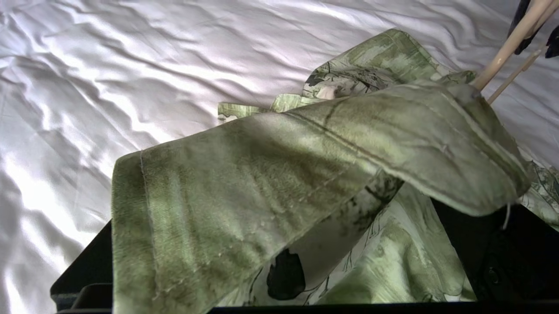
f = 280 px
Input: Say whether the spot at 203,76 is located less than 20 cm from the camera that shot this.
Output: No
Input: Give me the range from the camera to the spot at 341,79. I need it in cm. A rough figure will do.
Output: I'd say 31 cm.
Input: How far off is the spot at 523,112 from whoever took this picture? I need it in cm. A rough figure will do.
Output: It's roughly 36 cm from the lens.
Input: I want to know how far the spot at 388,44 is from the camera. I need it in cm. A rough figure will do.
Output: It's about 38 cm away.
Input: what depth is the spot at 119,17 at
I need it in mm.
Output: 393 mm from the camera.
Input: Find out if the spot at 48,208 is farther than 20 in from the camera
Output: No
